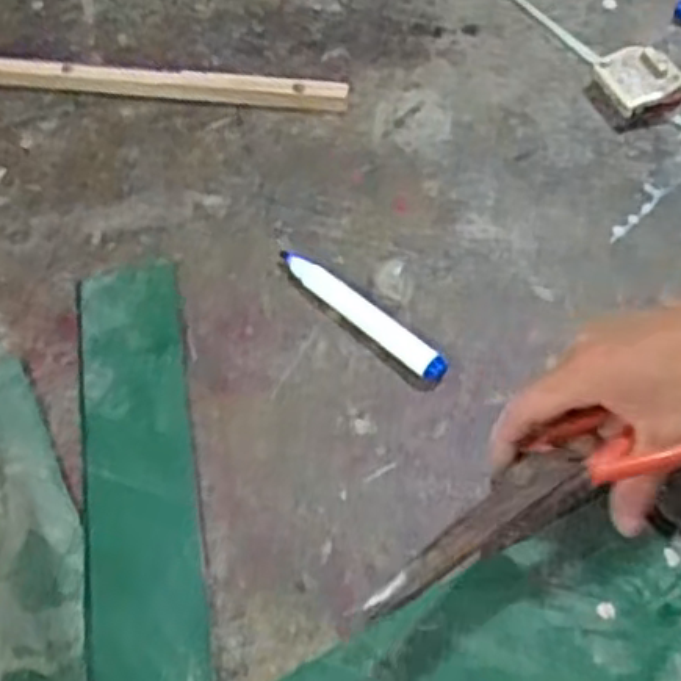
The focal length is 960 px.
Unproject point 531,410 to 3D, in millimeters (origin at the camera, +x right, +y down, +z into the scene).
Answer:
(95, 35, 475)

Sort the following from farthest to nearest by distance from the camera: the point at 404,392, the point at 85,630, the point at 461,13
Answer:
the point at 461,13
the point at 404,392
the point at 85,630

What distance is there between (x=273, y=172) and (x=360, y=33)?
0.15 meters

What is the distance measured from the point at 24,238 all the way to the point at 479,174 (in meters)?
0.31

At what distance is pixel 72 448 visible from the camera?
0.56 m

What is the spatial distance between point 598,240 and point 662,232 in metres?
0.04

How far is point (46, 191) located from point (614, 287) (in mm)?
389

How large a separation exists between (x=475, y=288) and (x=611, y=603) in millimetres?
214

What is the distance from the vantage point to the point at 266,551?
1.740ft

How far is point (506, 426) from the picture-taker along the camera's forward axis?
47.7 centimetres

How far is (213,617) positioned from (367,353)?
0.18 meters

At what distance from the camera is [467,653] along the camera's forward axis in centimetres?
49.0

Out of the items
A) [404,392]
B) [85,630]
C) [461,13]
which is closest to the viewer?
[85,630]

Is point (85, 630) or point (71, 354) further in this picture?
point (71, 354)

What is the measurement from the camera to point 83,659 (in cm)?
49.8

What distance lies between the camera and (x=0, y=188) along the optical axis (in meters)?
0.67

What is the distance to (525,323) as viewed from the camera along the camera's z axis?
0.59 metres

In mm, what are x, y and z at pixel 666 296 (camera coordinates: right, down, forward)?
(207, -28, 605)

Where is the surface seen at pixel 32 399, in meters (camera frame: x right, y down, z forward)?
(-0.185, 0.035, 0.581)

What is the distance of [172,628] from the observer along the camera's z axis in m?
0.51

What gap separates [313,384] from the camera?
22.84 inches

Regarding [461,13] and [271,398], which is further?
[461,13]

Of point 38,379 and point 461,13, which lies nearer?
point 38,379
